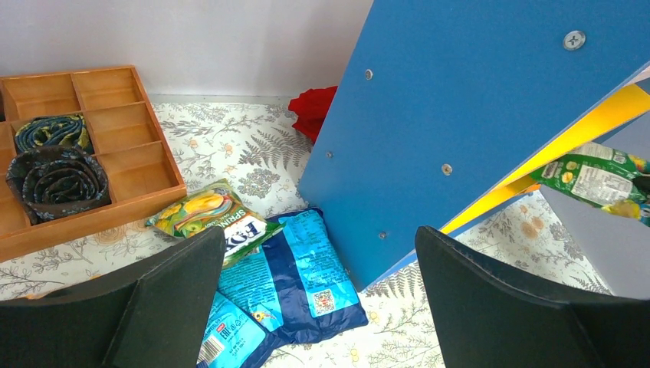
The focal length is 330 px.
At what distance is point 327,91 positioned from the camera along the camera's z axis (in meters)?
0.616

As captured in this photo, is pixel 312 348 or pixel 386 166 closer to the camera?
pixel 386 166

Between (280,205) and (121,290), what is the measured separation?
464 mm

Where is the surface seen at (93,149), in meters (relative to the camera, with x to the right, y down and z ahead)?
(-0.322, -0.053, 0.451)

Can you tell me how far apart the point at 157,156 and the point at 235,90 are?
0.721 ft

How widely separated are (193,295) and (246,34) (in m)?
0.537

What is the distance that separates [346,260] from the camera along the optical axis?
0.494m

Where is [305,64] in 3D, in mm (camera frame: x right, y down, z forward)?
(-41, -239, 637)

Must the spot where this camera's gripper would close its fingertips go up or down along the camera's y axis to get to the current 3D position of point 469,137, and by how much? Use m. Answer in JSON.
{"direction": "up", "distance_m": 0.059}

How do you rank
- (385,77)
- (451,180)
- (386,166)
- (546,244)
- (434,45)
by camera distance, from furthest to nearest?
(546,244)
(386,166)
(385,77)
(451,180)
(434,45)

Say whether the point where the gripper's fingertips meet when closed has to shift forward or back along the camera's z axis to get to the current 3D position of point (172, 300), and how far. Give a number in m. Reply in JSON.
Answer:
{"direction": "back", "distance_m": 0.053}

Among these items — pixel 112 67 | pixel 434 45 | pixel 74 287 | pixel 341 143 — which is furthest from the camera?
pixel 112 67

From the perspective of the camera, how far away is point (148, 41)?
0.514 m

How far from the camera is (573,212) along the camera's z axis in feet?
2.319

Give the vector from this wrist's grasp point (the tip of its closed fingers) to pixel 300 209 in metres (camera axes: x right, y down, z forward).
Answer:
(-0.037, 0.015, 0.360)

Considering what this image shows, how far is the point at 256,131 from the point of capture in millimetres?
607

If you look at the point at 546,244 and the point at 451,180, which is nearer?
the point at 451,180

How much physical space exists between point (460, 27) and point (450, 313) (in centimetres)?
22.1

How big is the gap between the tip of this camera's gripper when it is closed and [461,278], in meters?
0.066

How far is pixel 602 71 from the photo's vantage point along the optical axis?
0.186 meters

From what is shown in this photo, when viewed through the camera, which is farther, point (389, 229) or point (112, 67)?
point (112, 67)

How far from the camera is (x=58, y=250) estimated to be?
40.6 cm

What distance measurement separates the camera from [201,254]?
119mm

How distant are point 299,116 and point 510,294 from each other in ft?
1.878

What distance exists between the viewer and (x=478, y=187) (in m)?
0.272

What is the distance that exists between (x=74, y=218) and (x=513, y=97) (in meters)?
0.468

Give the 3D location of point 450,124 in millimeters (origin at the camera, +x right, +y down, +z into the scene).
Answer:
(105, -53, 278)
